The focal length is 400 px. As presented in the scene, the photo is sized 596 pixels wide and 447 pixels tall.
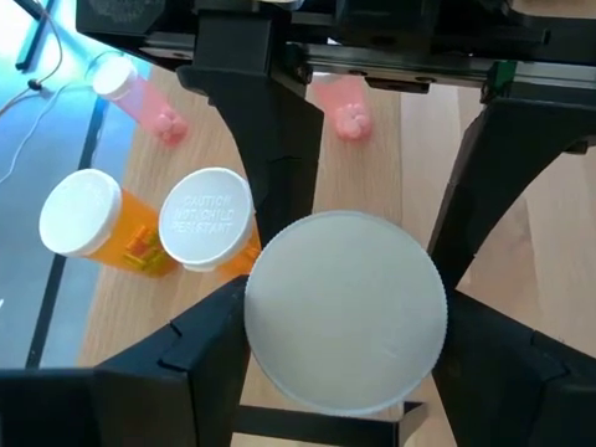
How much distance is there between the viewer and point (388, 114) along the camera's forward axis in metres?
0.247

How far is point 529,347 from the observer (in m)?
0.066

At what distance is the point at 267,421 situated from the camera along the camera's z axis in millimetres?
169

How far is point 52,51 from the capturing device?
225.8cm

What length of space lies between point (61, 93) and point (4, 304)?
109.2cm

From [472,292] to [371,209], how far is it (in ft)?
0.505

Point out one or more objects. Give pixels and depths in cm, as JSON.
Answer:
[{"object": "white cap", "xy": [345, 312], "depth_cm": 10.0}]

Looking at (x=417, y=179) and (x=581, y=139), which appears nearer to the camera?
(x=581, y=139)

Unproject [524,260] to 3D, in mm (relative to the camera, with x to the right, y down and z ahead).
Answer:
(182, 30, 319)

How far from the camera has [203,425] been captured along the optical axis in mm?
61

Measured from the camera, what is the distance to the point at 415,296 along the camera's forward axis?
0.321ft

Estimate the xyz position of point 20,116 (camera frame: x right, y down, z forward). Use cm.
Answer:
(-145.8, -56.4, 212.0)

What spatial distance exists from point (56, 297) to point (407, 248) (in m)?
1.758

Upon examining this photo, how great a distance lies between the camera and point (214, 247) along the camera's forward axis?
176 mm

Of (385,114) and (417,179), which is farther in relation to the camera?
(417,179)

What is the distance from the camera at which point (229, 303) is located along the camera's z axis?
0.086 meters

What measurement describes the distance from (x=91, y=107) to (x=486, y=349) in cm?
222.3

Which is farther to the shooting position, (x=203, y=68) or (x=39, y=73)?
(x=39, y=73)
